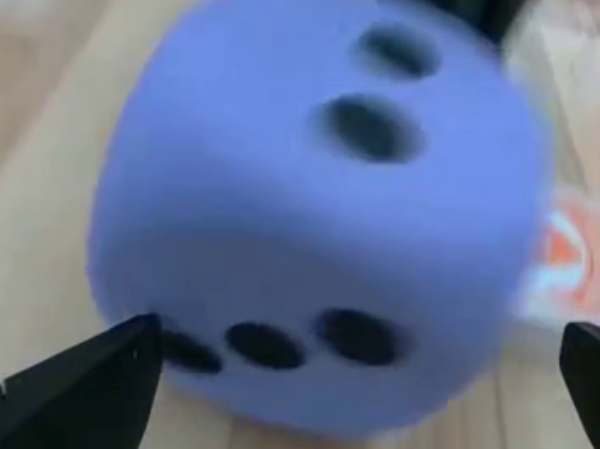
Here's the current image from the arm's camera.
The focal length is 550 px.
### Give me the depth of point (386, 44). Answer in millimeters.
116

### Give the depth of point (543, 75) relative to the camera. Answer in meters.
0.292

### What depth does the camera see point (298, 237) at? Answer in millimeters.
88

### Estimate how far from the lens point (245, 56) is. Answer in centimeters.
10.5

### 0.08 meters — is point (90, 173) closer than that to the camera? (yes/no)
no

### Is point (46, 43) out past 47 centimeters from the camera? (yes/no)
no

